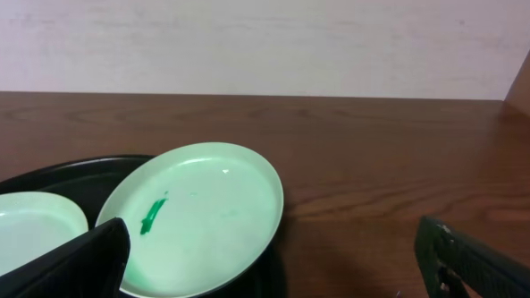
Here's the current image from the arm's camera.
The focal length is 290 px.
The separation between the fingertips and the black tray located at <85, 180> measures 34.3 centimetres.
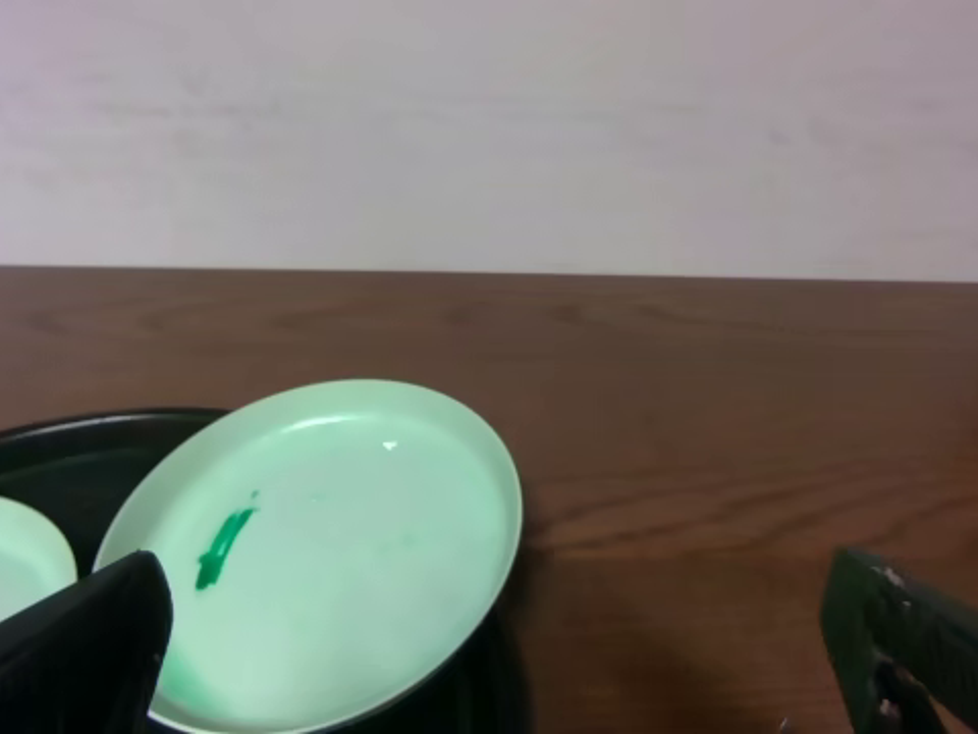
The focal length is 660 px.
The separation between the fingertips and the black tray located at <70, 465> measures 34.1 centimetres.
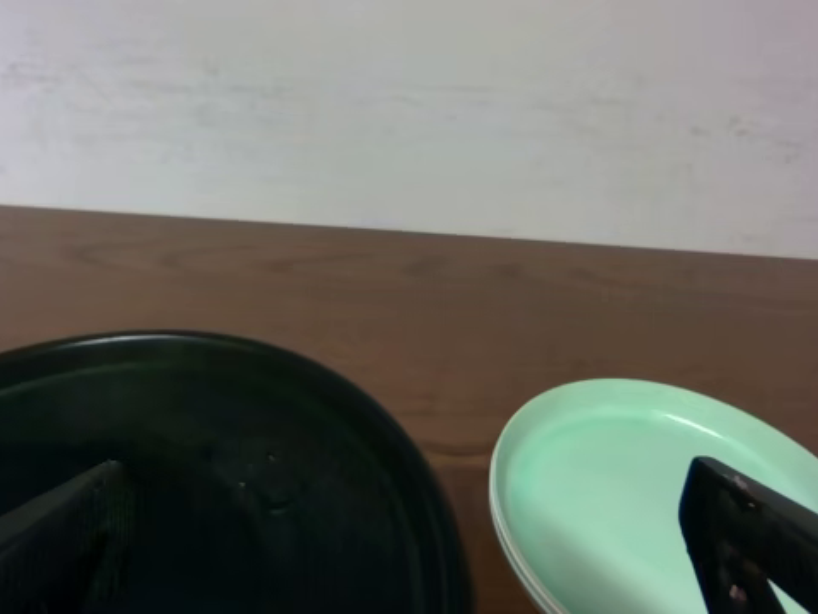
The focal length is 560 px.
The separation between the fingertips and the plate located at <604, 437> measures 27.4 centimetres.
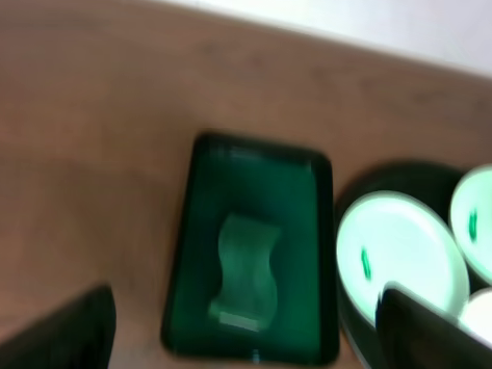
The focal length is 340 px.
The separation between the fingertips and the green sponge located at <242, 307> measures 28.0 centimetres.
